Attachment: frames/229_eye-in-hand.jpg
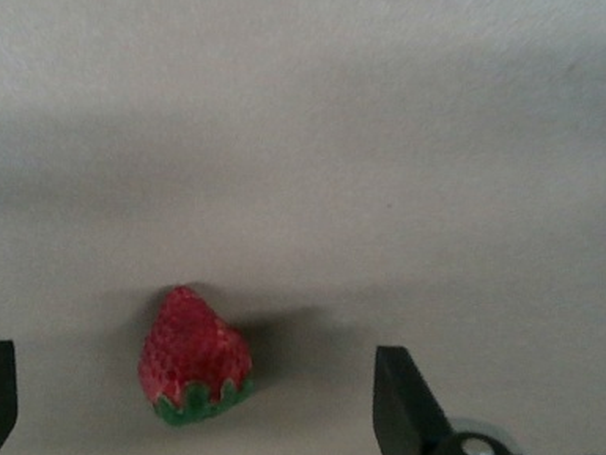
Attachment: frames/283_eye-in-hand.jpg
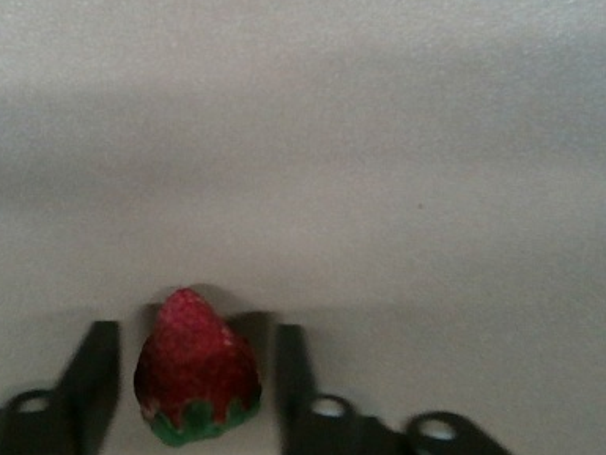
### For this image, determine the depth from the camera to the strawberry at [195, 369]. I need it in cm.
14.2

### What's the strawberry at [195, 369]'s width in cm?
3.0

